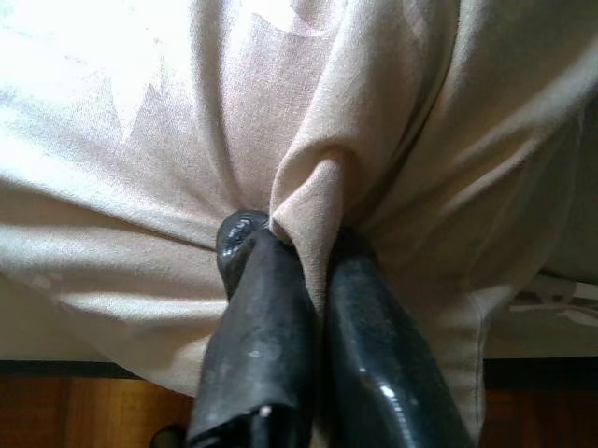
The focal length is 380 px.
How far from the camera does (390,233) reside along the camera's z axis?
0.331 ft

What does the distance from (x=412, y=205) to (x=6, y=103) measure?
0.123m

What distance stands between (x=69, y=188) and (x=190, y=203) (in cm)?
3.6

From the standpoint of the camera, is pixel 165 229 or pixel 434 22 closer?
pixel 434 22

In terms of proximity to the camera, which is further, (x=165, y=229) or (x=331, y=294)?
(x=165, y=229)

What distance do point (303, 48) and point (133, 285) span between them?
0.083 meters

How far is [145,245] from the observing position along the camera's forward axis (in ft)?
0.356

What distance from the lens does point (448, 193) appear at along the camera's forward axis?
3.74 inches

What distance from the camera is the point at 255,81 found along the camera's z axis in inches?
3.60

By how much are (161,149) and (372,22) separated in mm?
64

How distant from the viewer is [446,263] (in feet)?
0.351

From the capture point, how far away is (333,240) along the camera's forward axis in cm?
6.8

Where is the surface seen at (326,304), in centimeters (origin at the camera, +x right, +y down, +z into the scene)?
(0.5, 1.5, 6.4)

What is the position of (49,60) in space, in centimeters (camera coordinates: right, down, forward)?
(-7.6, -4.9, 11.4)

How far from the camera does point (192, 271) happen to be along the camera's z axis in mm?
109

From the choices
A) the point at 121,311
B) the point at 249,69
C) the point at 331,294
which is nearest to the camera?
the point at 331,294

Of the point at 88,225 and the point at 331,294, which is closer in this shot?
the point at 331,294

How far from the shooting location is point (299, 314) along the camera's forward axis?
5.9 centimetres

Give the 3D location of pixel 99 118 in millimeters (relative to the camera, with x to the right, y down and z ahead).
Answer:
(-56, -29, 106)

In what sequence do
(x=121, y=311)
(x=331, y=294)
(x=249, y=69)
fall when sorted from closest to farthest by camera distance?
(x=331, y=294) → (x=249, y=69) → (x=121, y=311)

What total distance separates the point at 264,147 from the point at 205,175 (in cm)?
2.0

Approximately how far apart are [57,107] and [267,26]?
0.068 metres

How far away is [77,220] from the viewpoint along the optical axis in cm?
11.1
